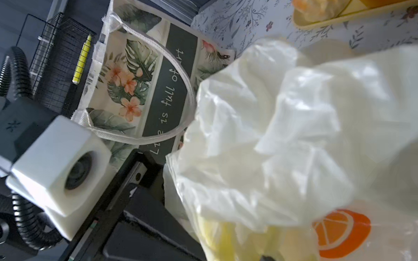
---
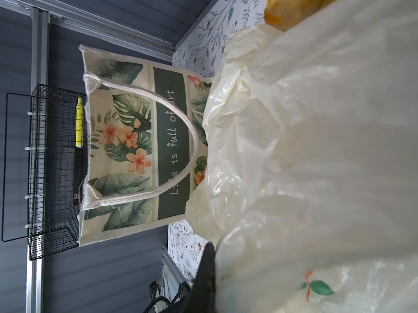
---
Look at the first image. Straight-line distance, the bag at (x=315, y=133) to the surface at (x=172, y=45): forty centimetres.
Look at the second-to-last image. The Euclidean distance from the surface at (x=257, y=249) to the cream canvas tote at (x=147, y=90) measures thirty-four centimetres.
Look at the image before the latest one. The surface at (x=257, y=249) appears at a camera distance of twelve centimetres.
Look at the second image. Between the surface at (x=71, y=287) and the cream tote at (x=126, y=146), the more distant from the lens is the surface at (x=71, y=287).
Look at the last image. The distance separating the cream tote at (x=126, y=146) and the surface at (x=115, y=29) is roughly fifty-one centimetres.
